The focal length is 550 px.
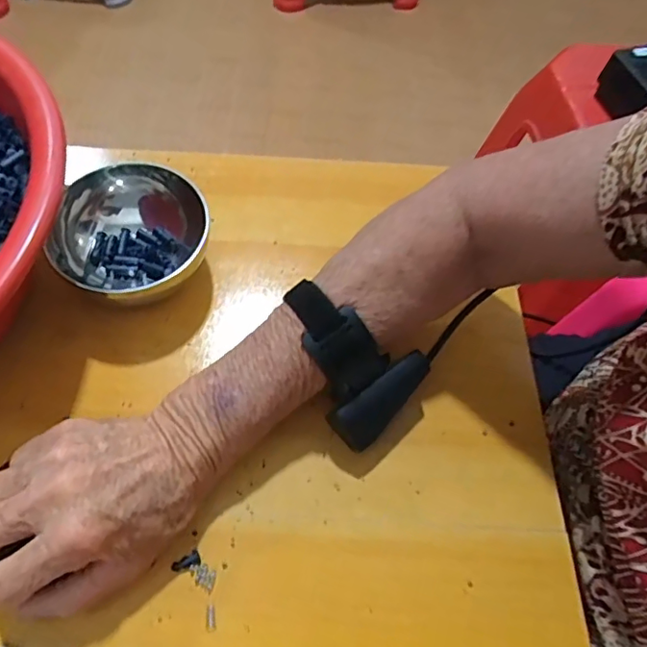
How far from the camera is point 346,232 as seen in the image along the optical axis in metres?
0.453

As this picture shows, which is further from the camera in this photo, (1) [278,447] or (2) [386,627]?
(1) [278,447]

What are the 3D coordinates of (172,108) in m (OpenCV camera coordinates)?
(-0.362, -0.517, 1.272)

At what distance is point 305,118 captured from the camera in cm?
129.8

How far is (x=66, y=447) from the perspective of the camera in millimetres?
282

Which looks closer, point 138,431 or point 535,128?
point 138,431

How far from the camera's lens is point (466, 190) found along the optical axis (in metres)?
0.311

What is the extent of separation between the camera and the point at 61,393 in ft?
1.172

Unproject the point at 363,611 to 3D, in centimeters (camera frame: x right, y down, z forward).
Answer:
(2.2, 16.2, 32.1)

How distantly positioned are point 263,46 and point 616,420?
1.249 m

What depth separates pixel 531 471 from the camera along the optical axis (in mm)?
368

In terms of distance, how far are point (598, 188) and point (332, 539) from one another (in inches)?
9.43

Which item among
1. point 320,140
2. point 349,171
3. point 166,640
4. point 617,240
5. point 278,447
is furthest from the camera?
point 320,140

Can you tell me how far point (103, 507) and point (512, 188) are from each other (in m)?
0.265

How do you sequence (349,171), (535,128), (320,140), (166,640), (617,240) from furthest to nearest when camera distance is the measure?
(320,140) → (535,128) → (349,171) → (166,640) → (617,240)

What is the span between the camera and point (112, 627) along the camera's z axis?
30.4 centimetres

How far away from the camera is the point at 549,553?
34.6 centimetres

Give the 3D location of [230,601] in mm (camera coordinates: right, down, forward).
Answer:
(-53, 156, 314)

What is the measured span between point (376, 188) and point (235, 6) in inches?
42.82

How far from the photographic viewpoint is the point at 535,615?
12.96 inches

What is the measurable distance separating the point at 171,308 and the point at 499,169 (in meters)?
0.237

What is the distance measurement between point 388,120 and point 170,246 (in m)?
1.060

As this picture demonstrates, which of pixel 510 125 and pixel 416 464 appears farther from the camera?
pixel 510 125
